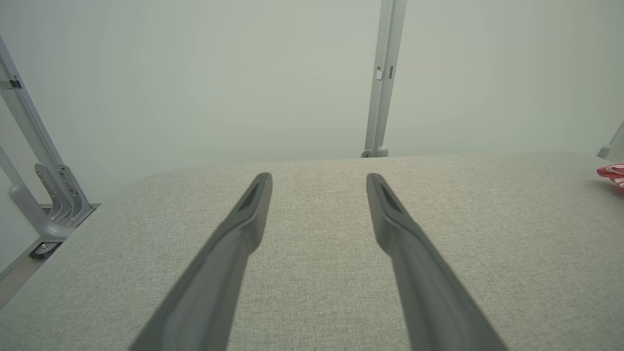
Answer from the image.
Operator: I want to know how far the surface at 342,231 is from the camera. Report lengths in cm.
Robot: 29.8 centimeters.
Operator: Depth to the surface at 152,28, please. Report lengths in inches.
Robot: 22.6 inches.
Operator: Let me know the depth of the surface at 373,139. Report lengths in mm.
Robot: 785 millimeters.
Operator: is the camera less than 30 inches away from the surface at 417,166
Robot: Yes.
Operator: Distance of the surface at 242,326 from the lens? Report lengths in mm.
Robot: 207 millimeters.
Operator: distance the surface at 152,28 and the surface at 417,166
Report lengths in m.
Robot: 0.700 meters.
